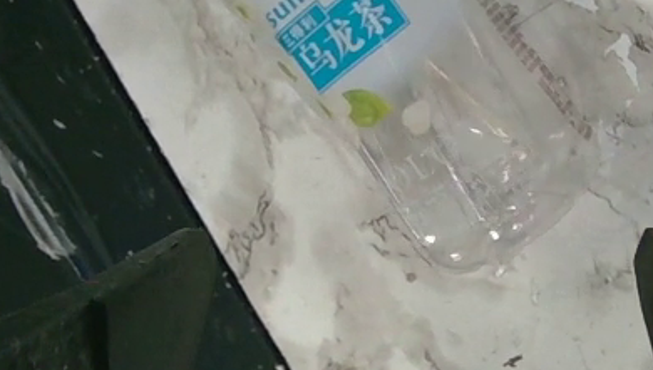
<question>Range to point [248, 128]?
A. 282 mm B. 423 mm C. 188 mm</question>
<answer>A</answer>
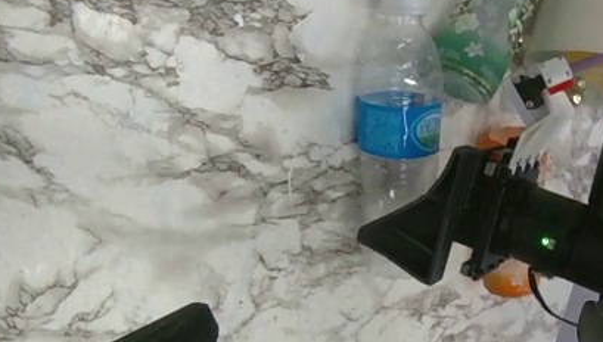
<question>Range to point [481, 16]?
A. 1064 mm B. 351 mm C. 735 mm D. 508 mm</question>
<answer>D</answer>
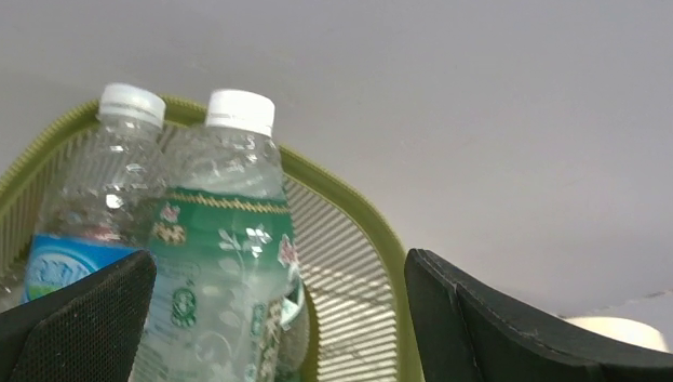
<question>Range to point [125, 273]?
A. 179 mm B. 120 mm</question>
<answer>B</answer>
